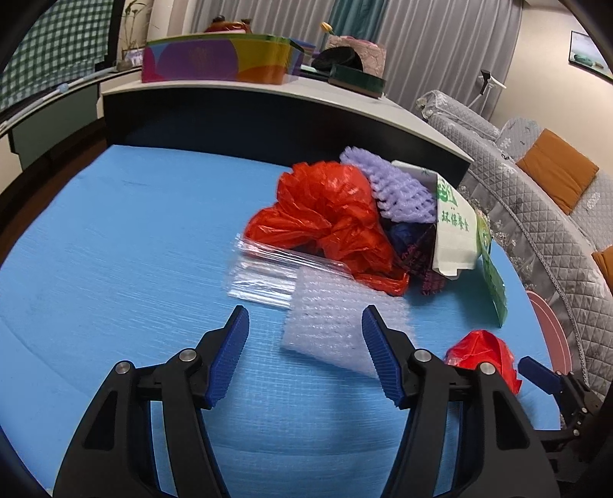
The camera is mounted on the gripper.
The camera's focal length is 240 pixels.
the point at (x=423, y=195) depth from viewpoint:
167mm
Euclidean distance the point at (x=464, y=140) to the dark counter at pixel (x=267, y=114):
1139mm
range the point at (x=423, y=195) to the big crumpled red bag at pixel (x=326, y=207):
82mm
the big crumpled red bag at pixel (x=326, y=207) depth value:
156mm
distance from camera to the blue mat at pixel (x=114, y=249):
150mm
deeper of the dark counter at pixel (x=267, y=114) and the point at (x=237, y=433):
The dark counter at pixel (x=267, y=114)
nearer the camera, the point at (x=320, y=419) or the point at (x=302, y=160):
The point at (x=320, y=419)
the point at (x=292, y=122) depth estimate:
255mm
